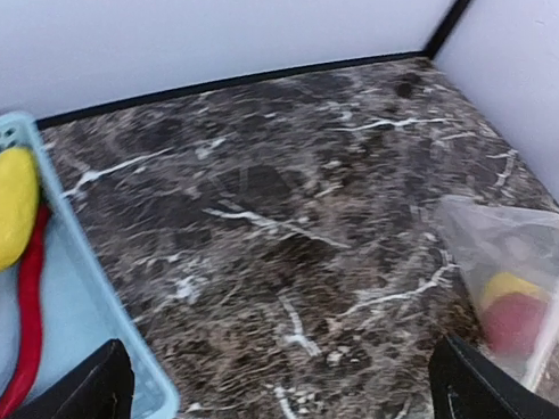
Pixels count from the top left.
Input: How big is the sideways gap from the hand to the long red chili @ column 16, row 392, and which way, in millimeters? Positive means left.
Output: +206
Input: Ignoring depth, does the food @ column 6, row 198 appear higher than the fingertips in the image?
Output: yes
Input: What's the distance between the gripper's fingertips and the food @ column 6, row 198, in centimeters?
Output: 29.1
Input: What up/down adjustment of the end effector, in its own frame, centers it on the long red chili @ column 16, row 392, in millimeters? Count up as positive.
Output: -173
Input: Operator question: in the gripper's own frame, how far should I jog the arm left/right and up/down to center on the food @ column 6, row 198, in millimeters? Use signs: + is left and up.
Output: +228, -57
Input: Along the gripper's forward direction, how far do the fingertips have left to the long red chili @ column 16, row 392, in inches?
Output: 2.5
